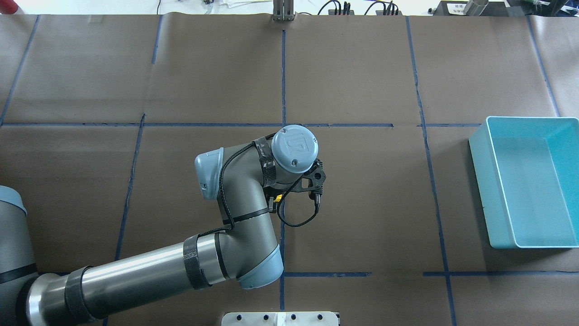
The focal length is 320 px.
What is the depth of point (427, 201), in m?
0.82
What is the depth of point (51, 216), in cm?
79.9
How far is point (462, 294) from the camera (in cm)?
74.3
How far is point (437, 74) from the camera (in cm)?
96.6
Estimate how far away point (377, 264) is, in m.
0.77
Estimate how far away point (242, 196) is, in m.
0.48
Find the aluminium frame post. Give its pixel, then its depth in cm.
(278, 7), 98.4 cm
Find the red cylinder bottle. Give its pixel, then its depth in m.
(7, 7), 1.141 m
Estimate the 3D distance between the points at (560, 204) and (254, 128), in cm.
83.2
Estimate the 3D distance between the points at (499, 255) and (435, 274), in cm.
17.4
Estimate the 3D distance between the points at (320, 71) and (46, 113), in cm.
79.8
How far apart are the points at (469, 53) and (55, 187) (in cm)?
125.1
